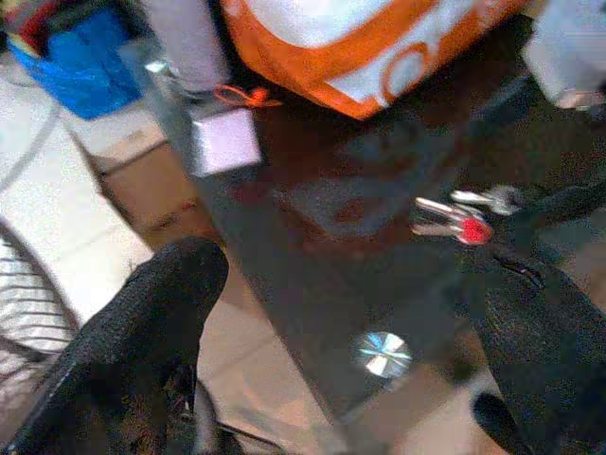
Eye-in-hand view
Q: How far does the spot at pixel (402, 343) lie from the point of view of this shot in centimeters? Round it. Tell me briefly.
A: Estimated at 24 cm.
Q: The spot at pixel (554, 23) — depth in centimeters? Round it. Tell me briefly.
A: The camera is 16 cm from the spot at pixel (554, 23).
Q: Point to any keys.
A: (454, 219)
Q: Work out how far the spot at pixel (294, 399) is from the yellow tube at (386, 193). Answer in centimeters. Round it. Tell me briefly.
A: I don't see a yellow tube.
